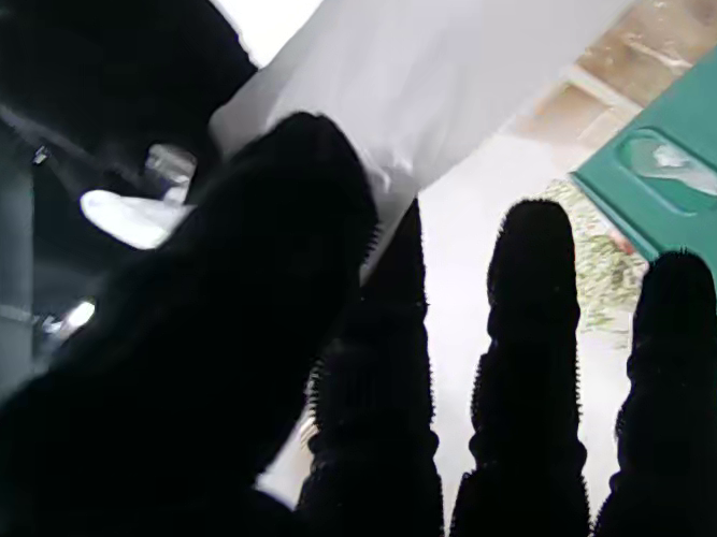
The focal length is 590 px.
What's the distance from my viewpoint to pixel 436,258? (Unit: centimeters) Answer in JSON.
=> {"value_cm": 100.3}
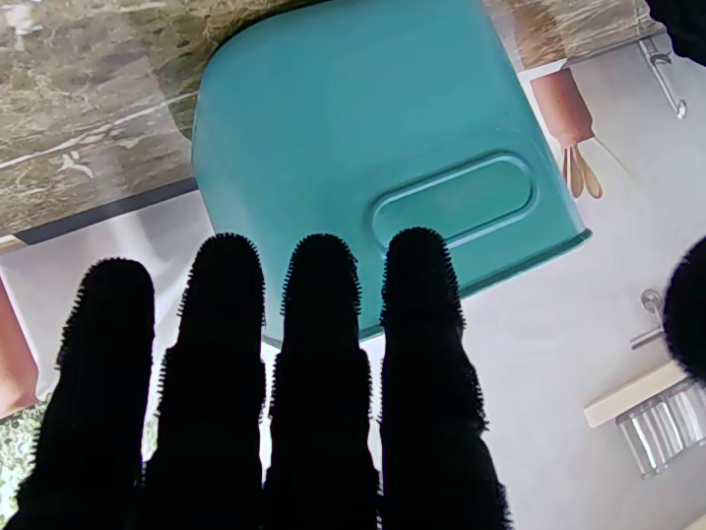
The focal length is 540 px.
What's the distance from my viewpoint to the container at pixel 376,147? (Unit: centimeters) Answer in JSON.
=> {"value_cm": 22.8}
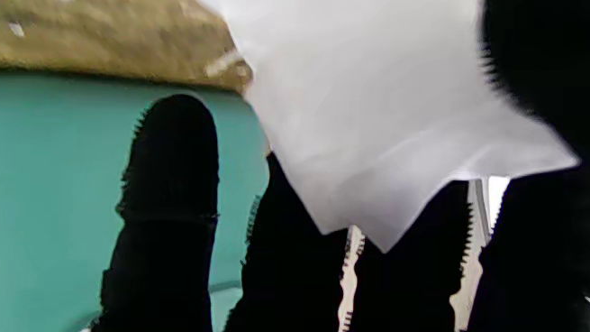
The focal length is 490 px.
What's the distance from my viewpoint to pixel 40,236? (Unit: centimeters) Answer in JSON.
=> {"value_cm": 19.1}
